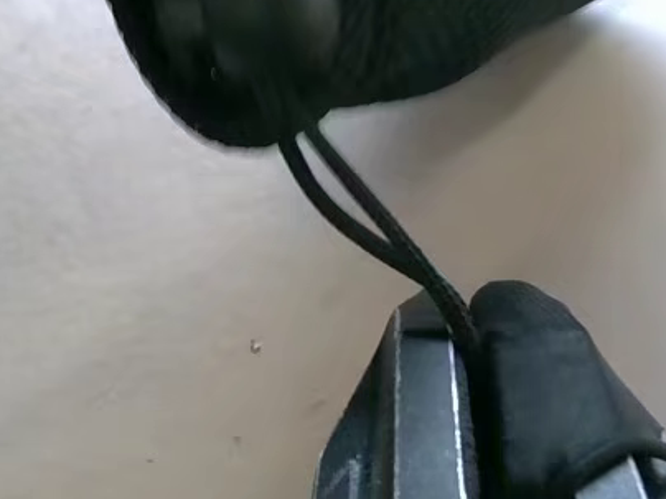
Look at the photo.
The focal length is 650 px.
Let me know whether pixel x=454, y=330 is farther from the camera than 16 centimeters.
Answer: no
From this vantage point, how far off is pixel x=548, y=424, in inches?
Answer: The depth is 2.4 inches.
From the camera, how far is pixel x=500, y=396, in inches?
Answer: Roughly 2.5 inches.
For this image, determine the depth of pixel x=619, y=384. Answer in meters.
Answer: It's roughly 0.065 meters from the lens.
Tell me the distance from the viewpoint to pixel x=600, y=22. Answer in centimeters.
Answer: Estimated at 17.7 centimeters.
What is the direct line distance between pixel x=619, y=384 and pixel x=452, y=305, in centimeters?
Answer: Estimated: 2.0 centimeters.
